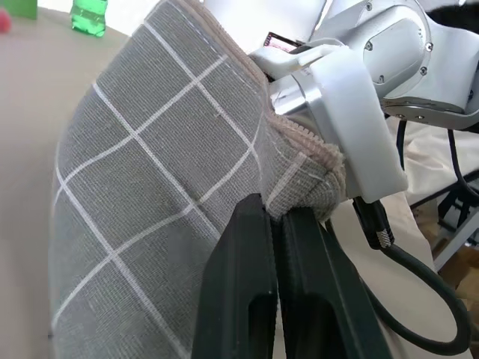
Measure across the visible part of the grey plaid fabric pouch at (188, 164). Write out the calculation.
Physical span ≈ 10.9 cm
Endpoints: (52, 303), (267, 85)
Apparent span = √((267 − 52)² + (303 − 85)²) = 306 px
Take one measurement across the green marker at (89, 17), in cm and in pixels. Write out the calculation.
Physical span ≈ 6.3 cm
Endpoints: (71, 16), (104, 18)
Apparent span = √((104 − 71)² + (18 − 16)²) = 33 px
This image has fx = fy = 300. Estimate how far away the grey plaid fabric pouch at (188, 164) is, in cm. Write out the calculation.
Distance from the camera = focal length × physical span ÷ apparent span = 300 × 10.9 ÷ 306 = 10.7 cm
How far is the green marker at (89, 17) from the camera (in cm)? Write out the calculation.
Distance from the camera = focal length × physical span ÷ apparent span = 300 × 6.3 ÷ 33 = 57.3 cm
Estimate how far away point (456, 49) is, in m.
0.179
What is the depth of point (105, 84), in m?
0.128
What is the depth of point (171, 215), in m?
0.108
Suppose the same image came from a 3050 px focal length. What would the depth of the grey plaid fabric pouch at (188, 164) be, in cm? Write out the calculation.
Distance from the camera = focal length × physical span ÷ apparent span = 3050 × 10.9 ÷ 306 = 108.6 cm
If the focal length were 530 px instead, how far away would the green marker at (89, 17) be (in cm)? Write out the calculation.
Distance from the camera = focal length × physical span ÷ apparent span = 530 × 6.3 ÷ 33 = 101.2 cm
